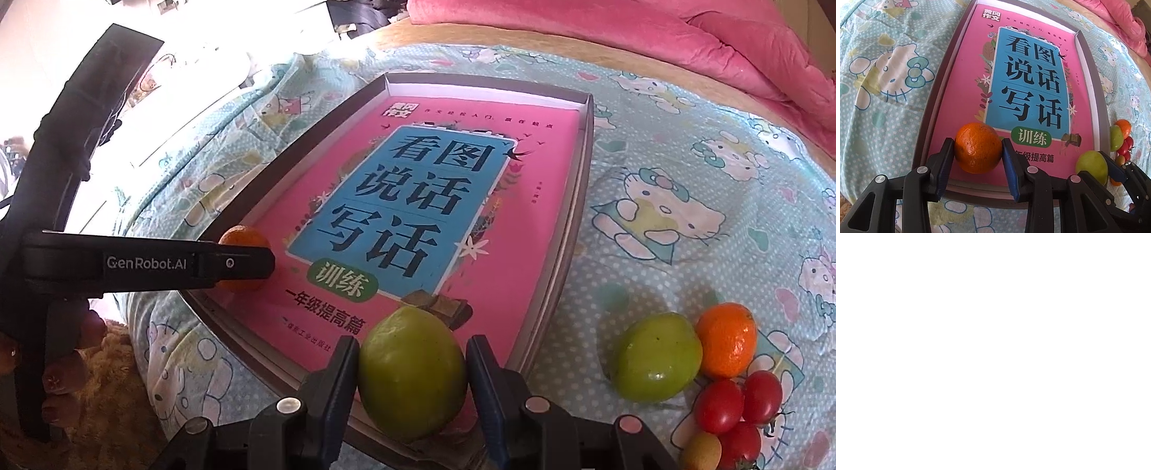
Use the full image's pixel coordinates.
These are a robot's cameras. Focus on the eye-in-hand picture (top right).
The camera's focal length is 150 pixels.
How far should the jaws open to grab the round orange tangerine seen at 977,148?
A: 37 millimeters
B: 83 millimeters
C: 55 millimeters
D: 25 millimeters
A
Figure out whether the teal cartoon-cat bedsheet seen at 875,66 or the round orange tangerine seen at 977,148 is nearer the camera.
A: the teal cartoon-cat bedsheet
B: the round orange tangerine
B
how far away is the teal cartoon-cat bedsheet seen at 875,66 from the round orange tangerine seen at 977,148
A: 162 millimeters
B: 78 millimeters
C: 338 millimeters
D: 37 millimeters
A
